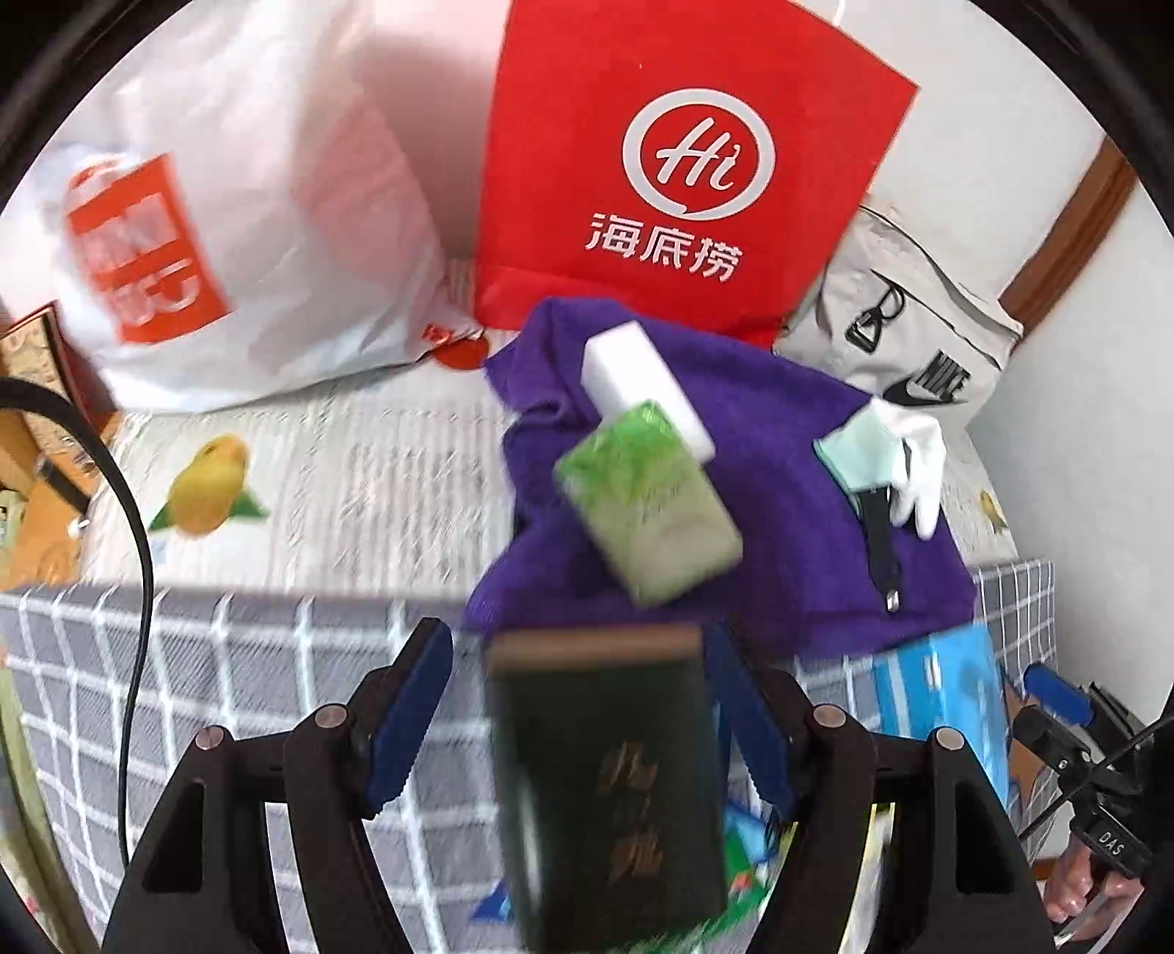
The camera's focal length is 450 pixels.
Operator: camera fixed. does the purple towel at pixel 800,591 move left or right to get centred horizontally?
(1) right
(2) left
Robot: (2) left
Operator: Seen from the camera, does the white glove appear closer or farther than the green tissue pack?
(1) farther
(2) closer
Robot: (1) farther
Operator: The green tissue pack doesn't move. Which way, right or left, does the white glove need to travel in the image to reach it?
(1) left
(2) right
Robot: (1) left
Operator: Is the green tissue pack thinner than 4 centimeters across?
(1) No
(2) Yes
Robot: (1) No
